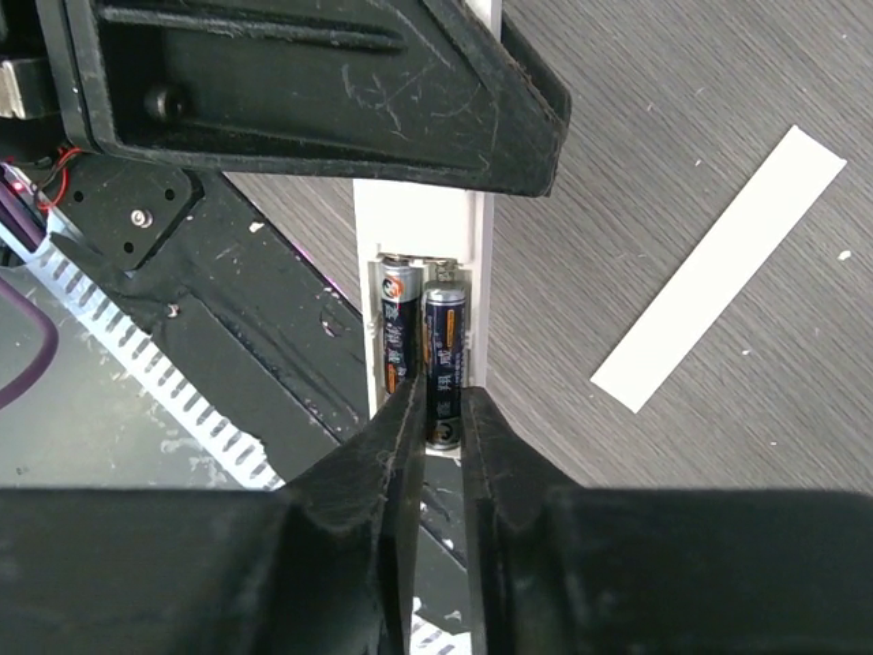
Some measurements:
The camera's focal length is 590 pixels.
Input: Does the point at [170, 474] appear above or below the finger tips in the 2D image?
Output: The point at [170, 474] appears below the finger tips in the 2D image.
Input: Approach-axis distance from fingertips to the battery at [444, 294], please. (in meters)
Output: It's 0.010 meters.
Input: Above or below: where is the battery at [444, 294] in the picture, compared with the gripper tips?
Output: In the picture, the battery at [444, 294] is above the gripper tips.
